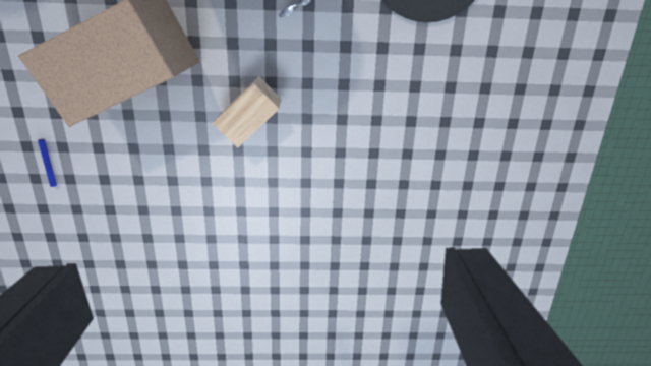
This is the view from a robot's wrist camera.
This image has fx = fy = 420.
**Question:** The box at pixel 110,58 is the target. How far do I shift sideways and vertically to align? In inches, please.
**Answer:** 4.5 inches left; 1.1 inches up.

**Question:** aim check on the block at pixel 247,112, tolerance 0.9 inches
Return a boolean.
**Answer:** False

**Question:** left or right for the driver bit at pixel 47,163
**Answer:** Left.

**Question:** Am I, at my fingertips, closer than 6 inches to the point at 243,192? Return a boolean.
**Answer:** False

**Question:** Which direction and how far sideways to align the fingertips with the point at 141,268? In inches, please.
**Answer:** 6.1 inches left.

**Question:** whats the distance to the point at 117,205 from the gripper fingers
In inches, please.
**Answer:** About 12.8 inches.

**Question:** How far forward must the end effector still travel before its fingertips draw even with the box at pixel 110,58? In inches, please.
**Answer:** About 7.4 inches.

